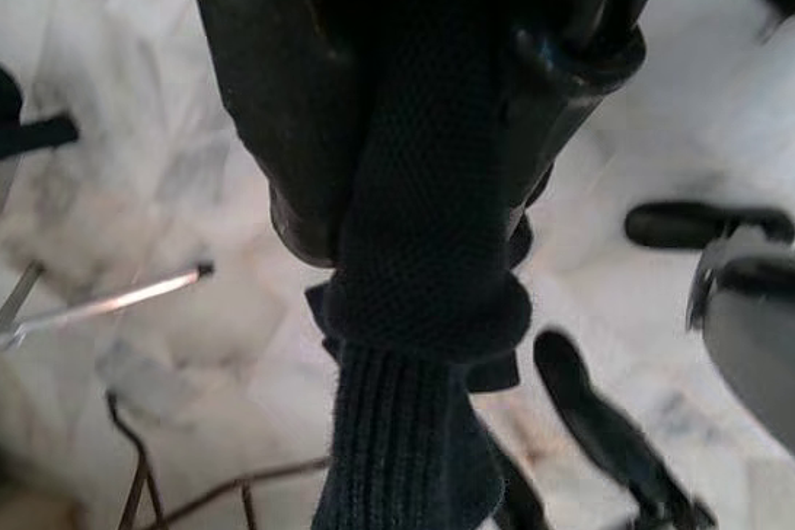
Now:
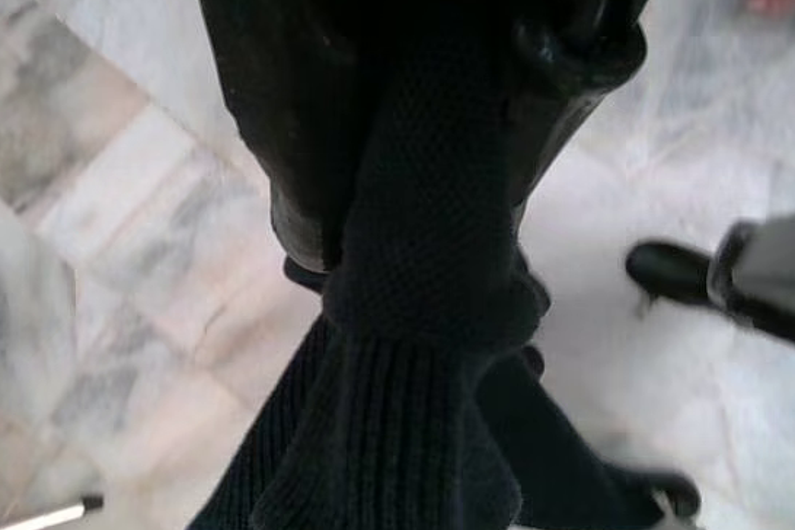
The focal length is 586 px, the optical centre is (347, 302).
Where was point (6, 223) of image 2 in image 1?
[76, 3]
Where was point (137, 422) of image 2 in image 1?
[234, 194]
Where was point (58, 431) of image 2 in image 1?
[164, 208]
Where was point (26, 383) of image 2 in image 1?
[128, 166]
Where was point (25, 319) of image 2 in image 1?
[115, 103]
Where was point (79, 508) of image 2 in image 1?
[194, 274]
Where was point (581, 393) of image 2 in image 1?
[678, 132]
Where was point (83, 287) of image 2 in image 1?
[163, 64]
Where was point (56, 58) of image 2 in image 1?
out of view
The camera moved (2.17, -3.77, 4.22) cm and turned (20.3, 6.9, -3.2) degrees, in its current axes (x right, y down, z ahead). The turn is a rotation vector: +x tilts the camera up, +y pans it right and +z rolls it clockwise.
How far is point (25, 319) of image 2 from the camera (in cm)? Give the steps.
Same point in image 1: (115, 103)
Lens distortion: small
With the camera's turn undone = (115, 103) rotated by (-20.3, -6.9, 3.2) degrees = (51, 299)
Parallax in x = 51 - 25 = 26 px
Pixels from centre = 51 - 347 = -296 px
Depth = (focal length * move right - pixels from centre * move ahead) / parallax = (586 * 2.17 - (-296) * 4.22) / 26 = (1271.62 - (-1249.12)) / 26 = 2520.74 / 26 = 97.0 cm
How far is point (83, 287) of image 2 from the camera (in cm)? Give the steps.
Same point in image 1: (163, 64)
Lens distortion: small
With the camera's turn undone = (163, 64) rotated by (-20.3, -6.9, 3.2) degrees = (107, 267)
Parallax in x = 107 - 83 = 24 px
Pixels from centre = 107 - 347 = -240 px
Depth = (focal length * move right - pixels from centre * move ahead) / parallax = (586 * 2.17 - (-240) * 4.22) / 24 = (1271.62 - (-1012.8)) / 24 = 2284.42 / 24 = 95.2 cm
